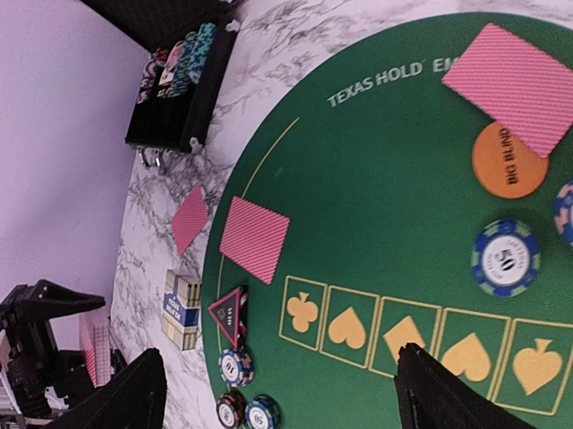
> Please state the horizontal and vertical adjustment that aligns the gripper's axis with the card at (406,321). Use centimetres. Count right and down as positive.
[8.3, 5.7]
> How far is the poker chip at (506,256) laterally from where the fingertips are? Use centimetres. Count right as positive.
12.1
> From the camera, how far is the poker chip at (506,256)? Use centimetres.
13.4
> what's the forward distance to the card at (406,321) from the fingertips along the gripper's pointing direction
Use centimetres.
7.1
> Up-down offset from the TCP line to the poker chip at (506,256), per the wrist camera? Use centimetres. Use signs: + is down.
-0.7
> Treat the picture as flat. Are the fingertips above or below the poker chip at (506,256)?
below
